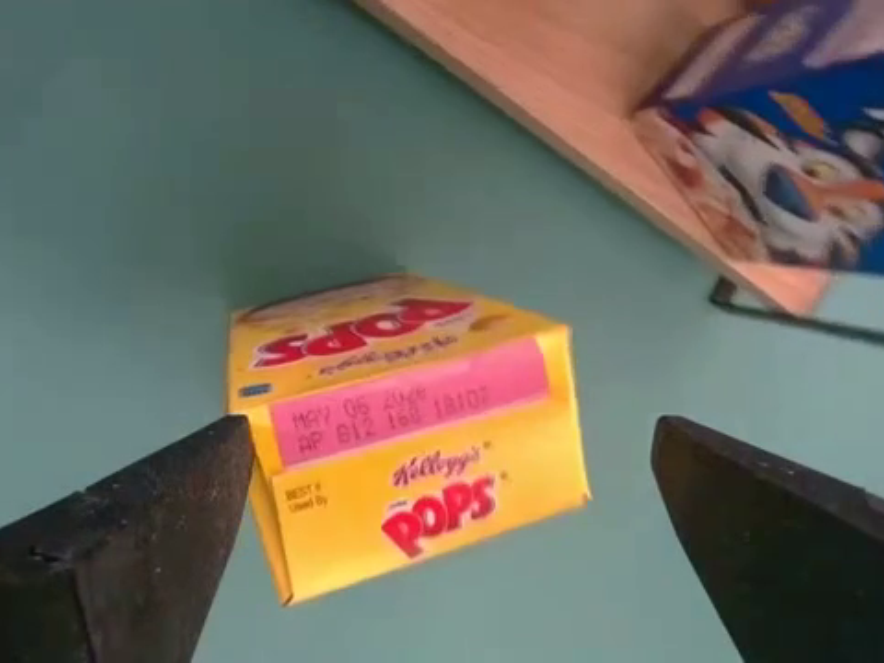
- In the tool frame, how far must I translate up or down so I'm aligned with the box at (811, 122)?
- 5.5 cm up
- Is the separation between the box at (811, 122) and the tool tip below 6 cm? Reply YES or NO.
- NO
